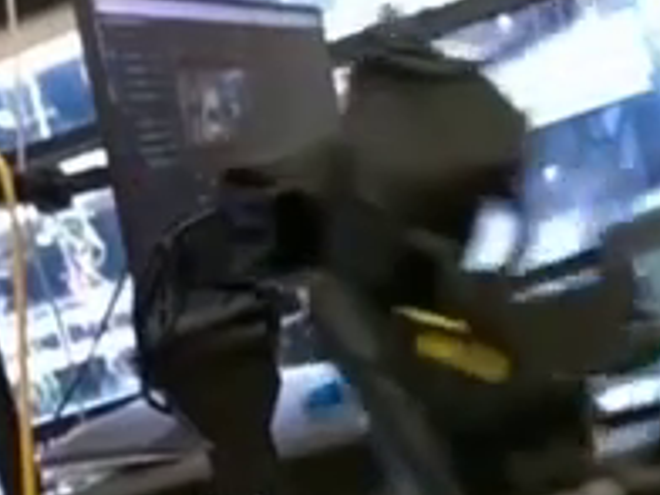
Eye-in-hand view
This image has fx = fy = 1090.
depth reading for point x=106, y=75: 42.8 in.
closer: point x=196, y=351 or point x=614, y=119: Point x=196, y=351.
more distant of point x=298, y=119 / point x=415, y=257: Point x=298, y=119.
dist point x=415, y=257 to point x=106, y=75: 30.0 in.
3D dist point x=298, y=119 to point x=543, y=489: 44.8 in.
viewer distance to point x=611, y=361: 14.6 in.
